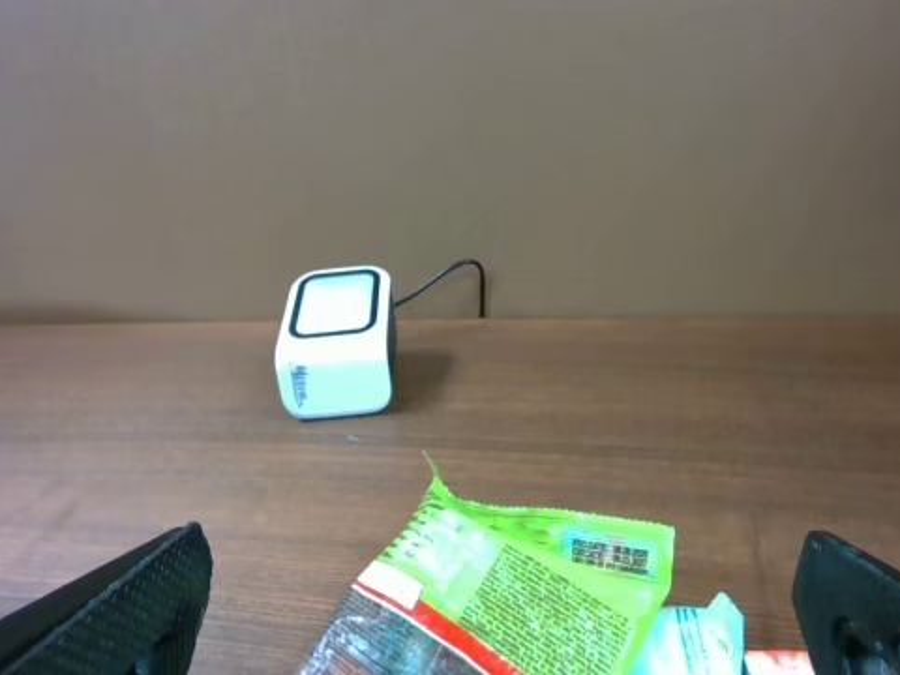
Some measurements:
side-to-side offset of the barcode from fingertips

Right by 4.4 cm

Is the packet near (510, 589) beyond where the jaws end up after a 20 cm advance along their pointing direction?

No

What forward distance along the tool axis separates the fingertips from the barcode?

About 11.8 cm

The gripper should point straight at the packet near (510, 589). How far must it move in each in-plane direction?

Right by 0.3 cm, then down by 12.5 cm

